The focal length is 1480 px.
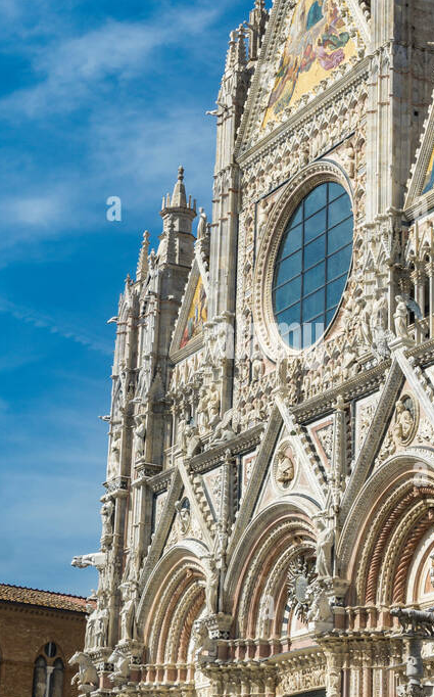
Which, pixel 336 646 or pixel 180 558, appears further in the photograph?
pixel 180 558

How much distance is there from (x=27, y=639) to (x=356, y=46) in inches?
878

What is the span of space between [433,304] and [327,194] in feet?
19.3

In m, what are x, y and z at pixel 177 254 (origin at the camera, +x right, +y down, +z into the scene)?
(-0.97, -2.28, 36.26)

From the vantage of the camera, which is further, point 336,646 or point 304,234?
point 304,234

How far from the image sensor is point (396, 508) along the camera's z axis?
24594mm

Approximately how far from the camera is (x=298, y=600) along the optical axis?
27.8 m

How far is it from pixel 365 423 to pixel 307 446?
77.9 inches

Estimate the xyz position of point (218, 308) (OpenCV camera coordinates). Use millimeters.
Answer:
(25, -888, 32589)

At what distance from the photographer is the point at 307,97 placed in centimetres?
3146

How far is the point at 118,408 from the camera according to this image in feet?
118

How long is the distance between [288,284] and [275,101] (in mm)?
4723

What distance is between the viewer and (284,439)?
2839 cm

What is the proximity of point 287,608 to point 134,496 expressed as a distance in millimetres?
7050

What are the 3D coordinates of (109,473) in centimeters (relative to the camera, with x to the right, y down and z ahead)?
(-259, 302, 3570)

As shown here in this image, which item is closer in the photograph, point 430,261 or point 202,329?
point 430,261

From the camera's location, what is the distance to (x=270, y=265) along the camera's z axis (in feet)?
103

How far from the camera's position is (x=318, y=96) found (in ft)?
101

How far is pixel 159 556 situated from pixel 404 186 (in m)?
10.5

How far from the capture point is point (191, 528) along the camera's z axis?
31.5m

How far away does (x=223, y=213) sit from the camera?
33491mm
